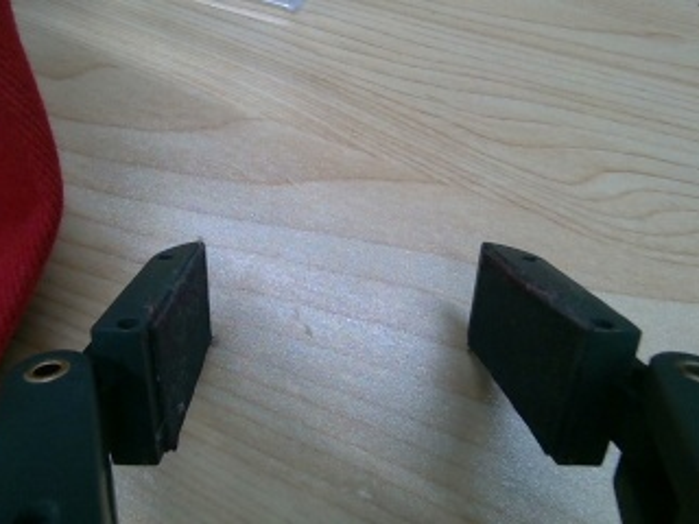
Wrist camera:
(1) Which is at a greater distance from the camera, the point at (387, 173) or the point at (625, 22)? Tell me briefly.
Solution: The point at (625, 22) is deeper.
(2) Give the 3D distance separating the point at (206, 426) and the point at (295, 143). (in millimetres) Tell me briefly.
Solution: Straight line: 81 mm.
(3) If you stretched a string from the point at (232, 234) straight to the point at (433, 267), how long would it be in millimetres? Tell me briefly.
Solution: Close to 52 mm.
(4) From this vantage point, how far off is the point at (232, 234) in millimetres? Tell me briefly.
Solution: 121 mm from the camera.
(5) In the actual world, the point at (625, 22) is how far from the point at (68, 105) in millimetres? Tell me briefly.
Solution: Around 187 mm.
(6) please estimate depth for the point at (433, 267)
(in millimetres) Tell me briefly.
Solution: I'd say 122 mm.
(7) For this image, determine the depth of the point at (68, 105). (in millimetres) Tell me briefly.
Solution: The point at (68, 105) sits about 137 mm away.
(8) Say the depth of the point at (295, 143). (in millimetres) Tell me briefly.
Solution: 137 mm.
